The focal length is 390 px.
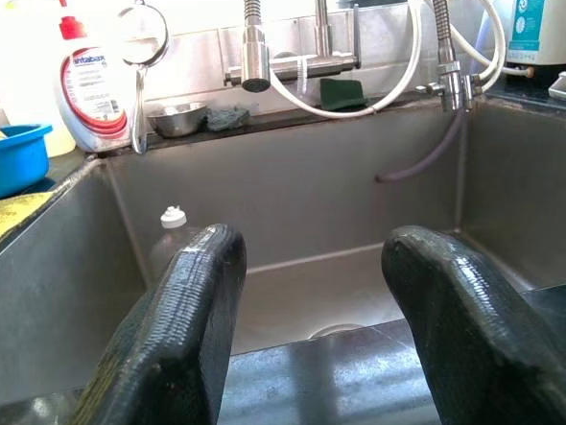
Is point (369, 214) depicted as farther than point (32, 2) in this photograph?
Yes

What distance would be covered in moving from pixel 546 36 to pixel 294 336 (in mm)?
487

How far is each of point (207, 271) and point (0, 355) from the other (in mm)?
260

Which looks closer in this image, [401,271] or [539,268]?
[401,271]

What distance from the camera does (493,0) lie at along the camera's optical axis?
0.54m

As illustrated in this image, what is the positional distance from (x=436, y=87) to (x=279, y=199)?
25.4 centimetres

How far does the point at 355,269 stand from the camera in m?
0.58

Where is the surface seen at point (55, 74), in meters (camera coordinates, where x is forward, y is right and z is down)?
(0.458, -0.267, -0.162)

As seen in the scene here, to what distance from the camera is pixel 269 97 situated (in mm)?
550

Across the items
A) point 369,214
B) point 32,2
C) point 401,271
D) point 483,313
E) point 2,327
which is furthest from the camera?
point 369,214

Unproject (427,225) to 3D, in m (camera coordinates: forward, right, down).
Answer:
(0.615, 0.231, 0.021)

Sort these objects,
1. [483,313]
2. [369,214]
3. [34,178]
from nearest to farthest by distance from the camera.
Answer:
[483,313]
[34,178]
[369,214]

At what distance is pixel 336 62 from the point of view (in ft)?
1.70

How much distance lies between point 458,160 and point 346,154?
6.82 inches

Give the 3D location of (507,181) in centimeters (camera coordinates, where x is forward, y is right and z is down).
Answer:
(49.1, 28.8, -4.0)

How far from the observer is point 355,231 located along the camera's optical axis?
0.60m

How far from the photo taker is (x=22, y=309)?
28.5cm

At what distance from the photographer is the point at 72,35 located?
461 millimetres

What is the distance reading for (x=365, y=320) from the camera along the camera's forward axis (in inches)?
19.42

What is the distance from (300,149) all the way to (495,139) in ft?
0.84

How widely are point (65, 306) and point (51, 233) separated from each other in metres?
0.07

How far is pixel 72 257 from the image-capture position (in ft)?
1.23

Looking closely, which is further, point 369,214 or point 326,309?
point 369,214
